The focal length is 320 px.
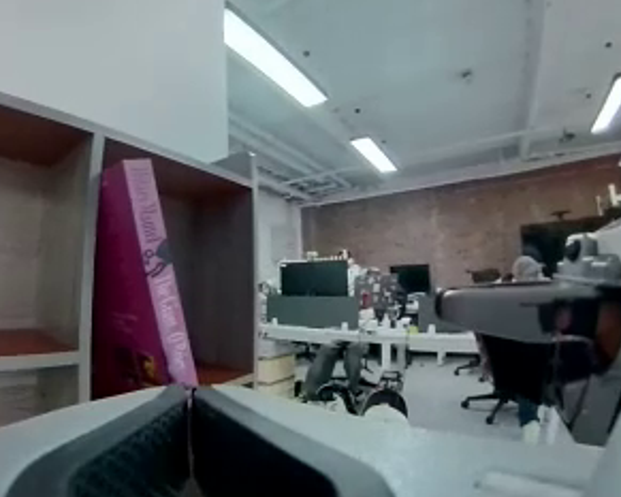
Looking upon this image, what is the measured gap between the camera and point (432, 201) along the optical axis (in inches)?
197.46

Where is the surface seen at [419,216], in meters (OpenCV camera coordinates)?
(1.638, -0.462, 5.047)

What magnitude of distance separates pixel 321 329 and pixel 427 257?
285.3 centimetres

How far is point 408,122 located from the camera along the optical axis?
378.5 cm

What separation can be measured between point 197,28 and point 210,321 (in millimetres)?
606

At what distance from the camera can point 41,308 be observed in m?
0.266

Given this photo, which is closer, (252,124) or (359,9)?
(359,9)

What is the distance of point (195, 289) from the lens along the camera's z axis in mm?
502

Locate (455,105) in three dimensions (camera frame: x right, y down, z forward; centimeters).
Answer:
(164.8, -149.3, 346.0)

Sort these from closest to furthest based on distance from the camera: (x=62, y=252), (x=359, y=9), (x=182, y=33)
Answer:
(x=62, y=252), (x=182, y=33), (x=359, y=9)

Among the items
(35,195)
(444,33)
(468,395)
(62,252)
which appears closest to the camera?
(62,252)

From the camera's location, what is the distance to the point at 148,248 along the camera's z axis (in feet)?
0.809

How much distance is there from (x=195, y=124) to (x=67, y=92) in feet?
0.840

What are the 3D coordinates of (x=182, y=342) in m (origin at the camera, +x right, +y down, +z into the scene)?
(-0.113, 0.089, 0.275)

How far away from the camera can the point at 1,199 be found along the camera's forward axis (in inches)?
9.53

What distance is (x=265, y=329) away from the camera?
9.398 ft

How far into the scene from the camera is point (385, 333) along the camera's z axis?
242.9 centimetres

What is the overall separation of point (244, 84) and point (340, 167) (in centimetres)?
253.7

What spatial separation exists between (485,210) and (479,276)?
2.178 metres

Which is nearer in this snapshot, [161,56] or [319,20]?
[161,56]

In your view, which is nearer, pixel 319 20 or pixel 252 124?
pixel 319 20

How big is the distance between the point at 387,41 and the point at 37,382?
2933 millimetres

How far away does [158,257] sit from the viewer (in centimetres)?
25.7
